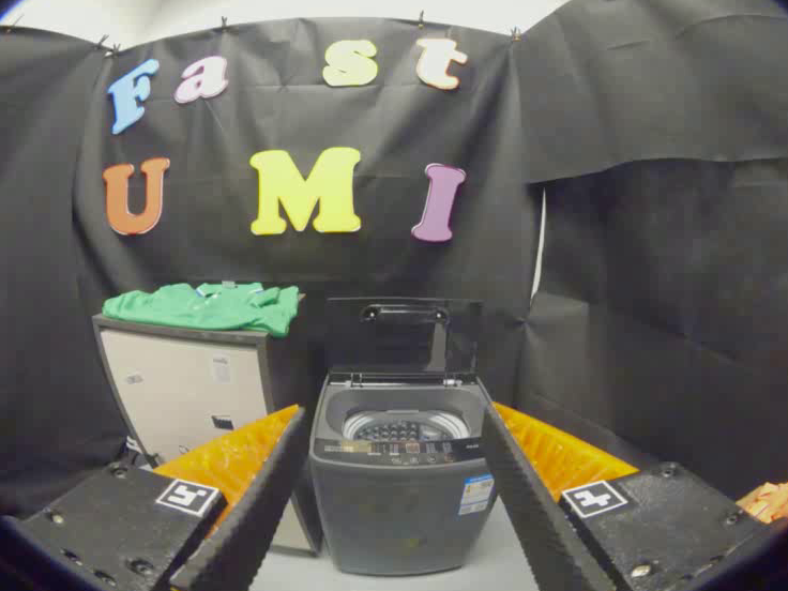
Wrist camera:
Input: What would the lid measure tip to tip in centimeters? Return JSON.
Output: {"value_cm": 35.3}
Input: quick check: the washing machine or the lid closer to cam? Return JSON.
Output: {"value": "washing machine"}
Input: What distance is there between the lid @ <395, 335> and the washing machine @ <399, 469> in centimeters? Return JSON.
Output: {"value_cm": 36.2}
